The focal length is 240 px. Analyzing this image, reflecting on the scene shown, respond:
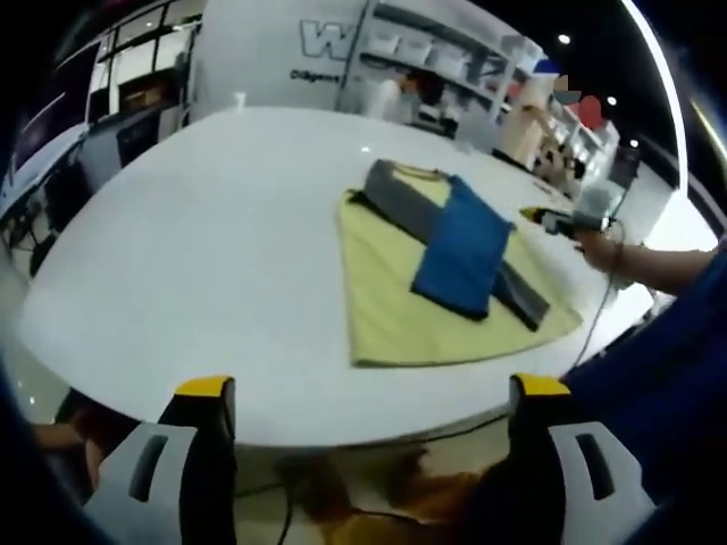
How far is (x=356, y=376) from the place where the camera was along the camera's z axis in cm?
16.6

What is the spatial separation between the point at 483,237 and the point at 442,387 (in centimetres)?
26.4

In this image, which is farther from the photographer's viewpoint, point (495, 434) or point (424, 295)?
point (495, 434)

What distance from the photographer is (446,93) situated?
2248mm

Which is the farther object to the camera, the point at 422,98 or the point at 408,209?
the point at 422,98

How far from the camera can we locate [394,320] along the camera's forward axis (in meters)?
0.206

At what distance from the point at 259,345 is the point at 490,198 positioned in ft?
1.963

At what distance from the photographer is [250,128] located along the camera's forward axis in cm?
53.4

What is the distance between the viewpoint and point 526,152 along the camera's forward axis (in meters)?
1.192

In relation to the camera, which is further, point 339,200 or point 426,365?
point 339,200

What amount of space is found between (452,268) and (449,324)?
0.080 m

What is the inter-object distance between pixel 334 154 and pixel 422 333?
0.421m

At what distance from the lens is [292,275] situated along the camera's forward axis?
0.713ft

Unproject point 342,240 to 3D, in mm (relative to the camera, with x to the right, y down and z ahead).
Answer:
(-30, -37, 265)

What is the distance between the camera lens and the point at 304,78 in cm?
190.5

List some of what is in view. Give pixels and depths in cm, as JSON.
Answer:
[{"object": "yellow template", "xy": [392, 313], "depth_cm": 21.1}, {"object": "white desk", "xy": [205, 250], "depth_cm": 20.9}]

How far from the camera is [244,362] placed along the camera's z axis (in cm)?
14.9

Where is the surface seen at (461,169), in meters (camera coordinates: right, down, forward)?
(0.285, -0.320, 0.661)
